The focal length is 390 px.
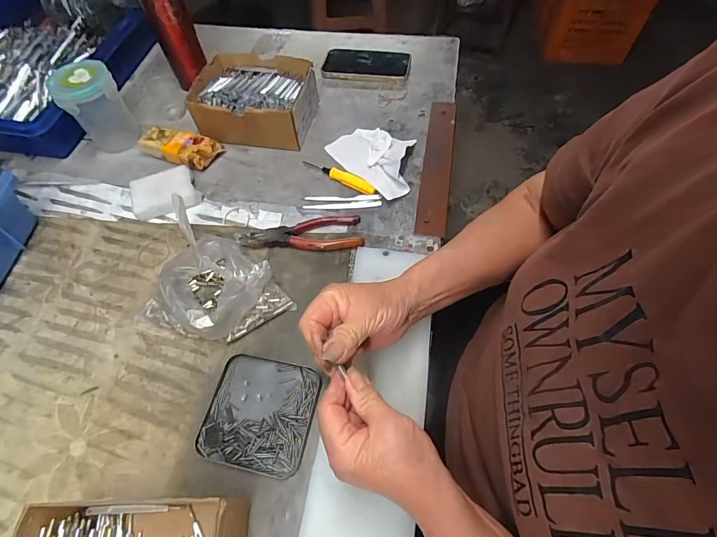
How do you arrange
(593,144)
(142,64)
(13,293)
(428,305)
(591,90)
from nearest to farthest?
(593,144), (428,305), (13,293), (142,64), (591,90)

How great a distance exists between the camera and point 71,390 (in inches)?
15.72

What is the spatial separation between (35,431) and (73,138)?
0.39 meters

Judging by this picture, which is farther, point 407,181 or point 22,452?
point 407,181

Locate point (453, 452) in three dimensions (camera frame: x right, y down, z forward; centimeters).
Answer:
(9.2, 17.8, 37.4)

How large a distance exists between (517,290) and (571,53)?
1.51 m

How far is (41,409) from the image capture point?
39.0 cm

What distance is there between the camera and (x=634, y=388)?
0.661ft

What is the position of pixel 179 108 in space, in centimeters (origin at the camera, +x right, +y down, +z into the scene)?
(-29.1, -26.0, 62.8)

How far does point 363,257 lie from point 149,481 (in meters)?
0.30

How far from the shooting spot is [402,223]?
0.49 meters

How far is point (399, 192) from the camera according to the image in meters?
0.50

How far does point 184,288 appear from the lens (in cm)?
44.2

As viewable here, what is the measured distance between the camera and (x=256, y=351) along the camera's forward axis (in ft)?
1.36

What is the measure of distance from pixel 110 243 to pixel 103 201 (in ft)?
0.25

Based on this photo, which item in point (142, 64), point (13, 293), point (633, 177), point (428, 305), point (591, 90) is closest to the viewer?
point (633, 177)

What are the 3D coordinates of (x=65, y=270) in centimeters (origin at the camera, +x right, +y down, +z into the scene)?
(-36.1, 0.2, 47.7)

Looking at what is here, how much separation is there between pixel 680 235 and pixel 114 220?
0.58 m

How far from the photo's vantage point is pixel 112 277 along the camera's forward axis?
18.46 inches

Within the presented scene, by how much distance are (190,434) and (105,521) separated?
8.7 centimetres

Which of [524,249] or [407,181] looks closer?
[524,249]

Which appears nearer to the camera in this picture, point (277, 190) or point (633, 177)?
point (633, 177)

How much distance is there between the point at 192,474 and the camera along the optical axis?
1.162 ft
